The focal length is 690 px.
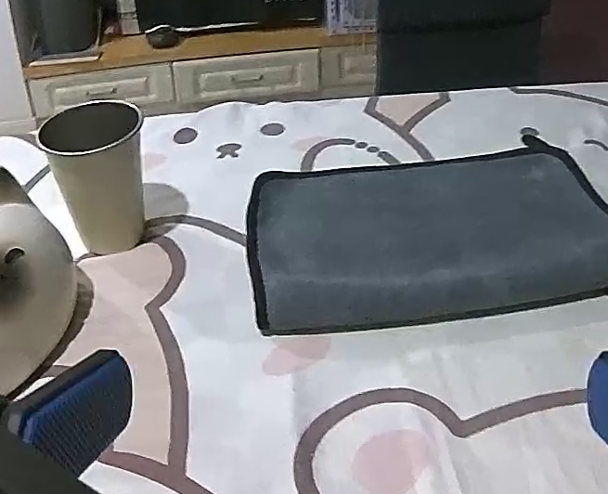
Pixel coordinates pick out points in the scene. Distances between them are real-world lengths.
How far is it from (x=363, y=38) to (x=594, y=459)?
199.7 centimetres

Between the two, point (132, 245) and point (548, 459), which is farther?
point (132, 245)

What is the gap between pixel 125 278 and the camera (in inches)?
20.86

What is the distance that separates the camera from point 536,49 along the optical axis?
138.9 cm

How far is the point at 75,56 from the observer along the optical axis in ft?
7.182

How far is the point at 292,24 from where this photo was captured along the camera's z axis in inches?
87.89

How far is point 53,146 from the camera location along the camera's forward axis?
51.8cm

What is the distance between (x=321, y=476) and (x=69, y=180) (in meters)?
0.283

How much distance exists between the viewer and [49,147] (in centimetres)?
50.6

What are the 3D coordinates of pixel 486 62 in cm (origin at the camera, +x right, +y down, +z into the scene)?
(38.1, -38.4, 138.6)

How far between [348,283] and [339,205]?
113mm

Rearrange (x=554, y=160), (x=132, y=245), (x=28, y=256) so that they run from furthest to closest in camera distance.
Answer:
(x=554, y=160)
(x=132, y=245)
(x=28, y=256)

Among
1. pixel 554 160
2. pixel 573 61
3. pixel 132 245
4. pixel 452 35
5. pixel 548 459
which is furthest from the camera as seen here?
pixel 573 61

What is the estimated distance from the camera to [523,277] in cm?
47.8

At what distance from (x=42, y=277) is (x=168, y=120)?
0.320 metres

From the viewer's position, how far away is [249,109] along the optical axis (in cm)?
73.3

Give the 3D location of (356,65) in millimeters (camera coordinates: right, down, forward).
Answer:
(172, -599, 2243)

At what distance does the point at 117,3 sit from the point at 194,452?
2.179 meters

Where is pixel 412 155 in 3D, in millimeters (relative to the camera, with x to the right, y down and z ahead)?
(102, -86, 648)

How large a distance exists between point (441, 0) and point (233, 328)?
1.015 m

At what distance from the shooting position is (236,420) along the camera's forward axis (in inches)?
16.44

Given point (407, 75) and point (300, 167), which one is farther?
point (407, 75)

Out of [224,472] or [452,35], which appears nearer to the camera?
[224,472]
